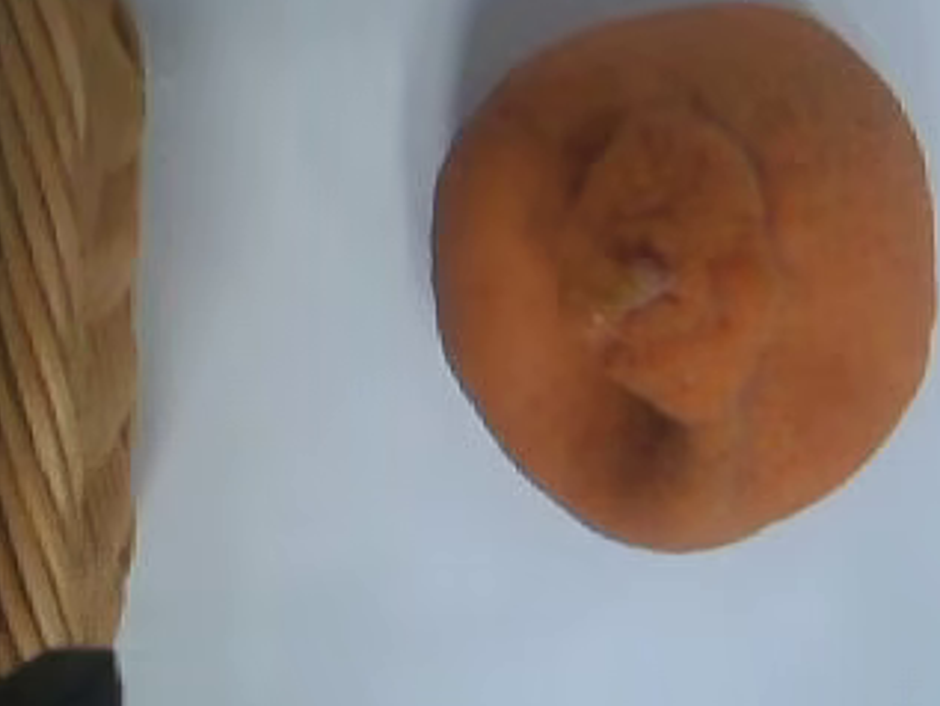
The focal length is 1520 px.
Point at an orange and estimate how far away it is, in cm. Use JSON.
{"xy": [686, 274], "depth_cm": 19.2}
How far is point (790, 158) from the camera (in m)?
0.205
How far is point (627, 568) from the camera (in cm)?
28.2
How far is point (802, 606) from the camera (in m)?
0.282
